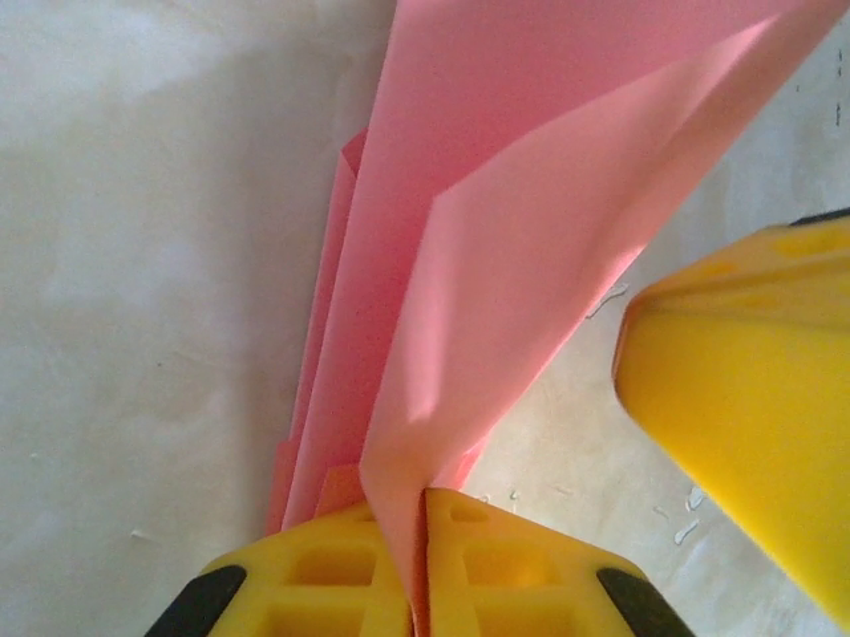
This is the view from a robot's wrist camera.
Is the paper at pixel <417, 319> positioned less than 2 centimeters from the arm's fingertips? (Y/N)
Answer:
N
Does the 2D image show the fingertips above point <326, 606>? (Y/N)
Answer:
Y
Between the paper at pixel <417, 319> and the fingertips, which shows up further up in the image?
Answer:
the paper at pixel <417, 319>
